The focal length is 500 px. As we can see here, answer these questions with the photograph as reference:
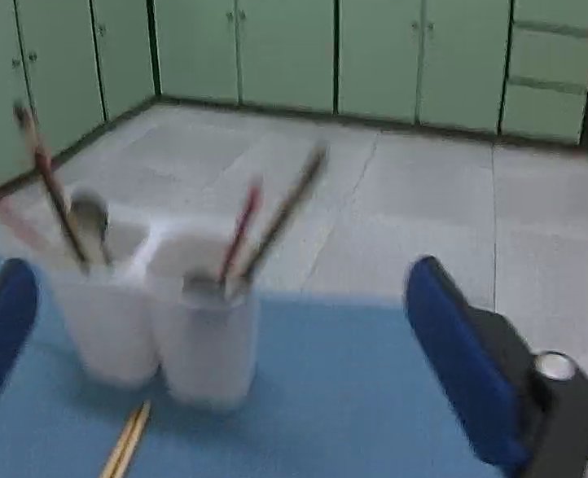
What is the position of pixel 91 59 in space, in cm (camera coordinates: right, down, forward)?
(-83.8, -73.2, 185.5)

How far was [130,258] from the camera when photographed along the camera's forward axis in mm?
354

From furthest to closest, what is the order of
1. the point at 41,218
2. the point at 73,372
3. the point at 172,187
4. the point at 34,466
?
1. the point at 172,187
2. the point at 41,218
3. the point at 73,372
4. the point at 34,466

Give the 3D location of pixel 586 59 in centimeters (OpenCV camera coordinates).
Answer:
(120.0, -63.0, 166.0)

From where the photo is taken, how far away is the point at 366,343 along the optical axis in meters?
0.427

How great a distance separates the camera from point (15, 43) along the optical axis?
4.717ft

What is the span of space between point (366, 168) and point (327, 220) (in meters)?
0.390

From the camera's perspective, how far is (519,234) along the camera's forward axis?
1457 millimetres

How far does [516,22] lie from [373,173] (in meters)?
0.832

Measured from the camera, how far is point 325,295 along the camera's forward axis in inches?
49.40

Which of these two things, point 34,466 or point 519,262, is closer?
point 34,466

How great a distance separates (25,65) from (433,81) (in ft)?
5.254

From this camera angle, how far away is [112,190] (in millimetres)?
1657

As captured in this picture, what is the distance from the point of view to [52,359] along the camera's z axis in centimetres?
38.8

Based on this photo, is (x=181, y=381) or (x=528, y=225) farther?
(x=528, y=225)

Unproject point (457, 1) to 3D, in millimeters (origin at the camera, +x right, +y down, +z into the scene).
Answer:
(669, -884, 1721)

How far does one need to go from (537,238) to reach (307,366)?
49.91 inches

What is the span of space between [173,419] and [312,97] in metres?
1.966

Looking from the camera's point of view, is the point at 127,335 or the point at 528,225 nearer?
the point at 127,335

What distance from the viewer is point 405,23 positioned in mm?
1840

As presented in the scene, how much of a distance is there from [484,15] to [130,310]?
1.866m

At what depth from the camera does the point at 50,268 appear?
30.7 cm

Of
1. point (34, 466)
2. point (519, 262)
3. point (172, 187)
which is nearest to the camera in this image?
point (34, 466)
